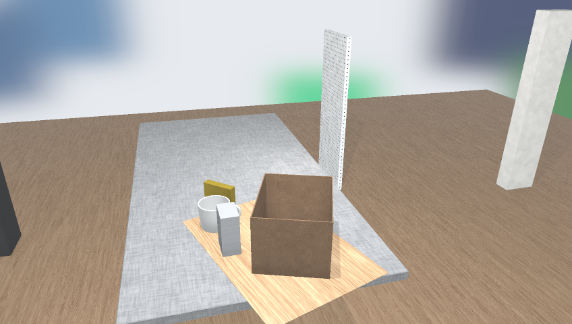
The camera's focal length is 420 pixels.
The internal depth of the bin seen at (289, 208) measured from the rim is 6.5 inches.
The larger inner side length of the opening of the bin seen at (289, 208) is 9.8 inches.
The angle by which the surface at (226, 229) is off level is 90°.
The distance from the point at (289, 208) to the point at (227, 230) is 9.5 inches.
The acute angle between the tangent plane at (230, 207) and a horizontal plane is 0°.
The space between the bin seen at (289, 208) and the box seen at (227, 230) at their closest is 1.7 inches.
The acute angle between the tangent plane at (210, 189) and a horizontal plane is 90°.
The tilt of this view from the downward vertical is 66°.
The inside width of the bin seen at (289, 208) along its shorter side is 7.8 inches.
